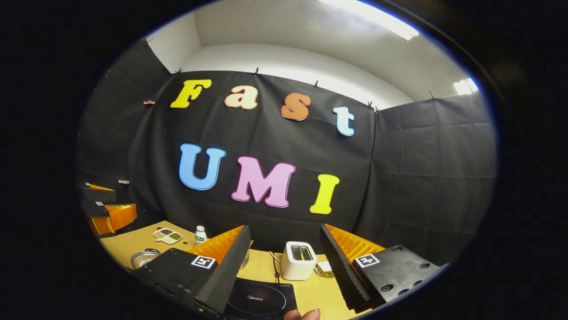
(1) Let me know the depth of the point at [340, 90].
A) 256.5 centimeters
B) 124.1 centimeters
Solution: B
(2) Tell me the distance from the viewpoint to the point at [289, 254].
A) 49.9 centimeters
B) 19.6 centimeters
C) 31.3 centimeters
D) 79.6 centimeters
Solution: A
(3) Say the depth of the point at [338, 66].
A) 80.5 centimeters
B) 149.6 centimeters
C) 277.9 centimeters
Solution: B
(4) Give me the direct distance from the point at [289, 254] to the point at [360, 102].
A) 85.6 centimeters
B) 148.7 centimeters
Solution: B
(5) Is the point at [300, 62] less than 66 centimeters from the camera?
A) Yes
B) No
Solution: B
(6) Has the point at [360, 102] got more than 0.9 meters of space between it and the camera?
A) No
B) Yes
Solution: B
